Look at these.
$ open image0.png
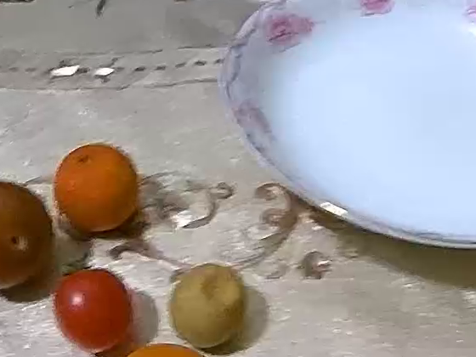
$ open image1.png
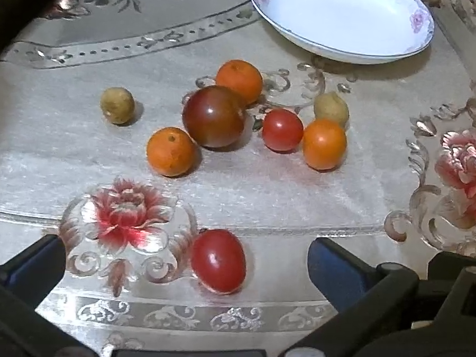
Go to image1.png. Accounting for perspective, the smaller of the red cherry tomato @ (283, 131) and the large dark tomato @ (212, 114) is the red cherry tomato.
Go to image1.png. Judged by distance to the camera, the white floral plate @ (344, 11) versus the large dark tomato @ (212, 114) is farther.
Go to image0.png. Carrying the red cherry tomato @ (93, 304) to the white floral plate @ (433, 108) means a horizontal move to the right in the frame.
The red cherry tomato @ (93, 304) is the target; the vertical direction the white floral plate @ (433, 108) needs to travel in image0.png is down.
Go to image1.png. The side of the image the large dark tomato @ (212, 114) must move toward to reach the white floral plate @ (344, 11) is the right.
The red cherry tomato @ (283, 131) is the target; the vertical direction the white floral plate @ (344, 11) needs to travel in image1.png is down.
